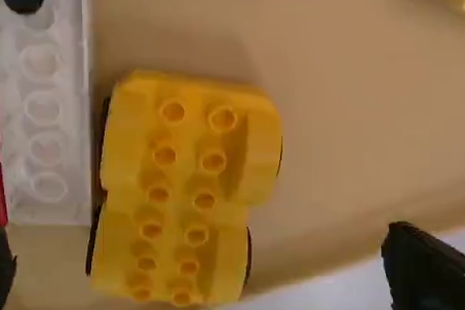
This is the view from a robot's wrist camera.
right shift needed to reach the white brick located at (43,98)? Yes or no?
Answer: no
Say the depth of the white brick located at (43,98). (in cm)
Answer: 14 centimeters
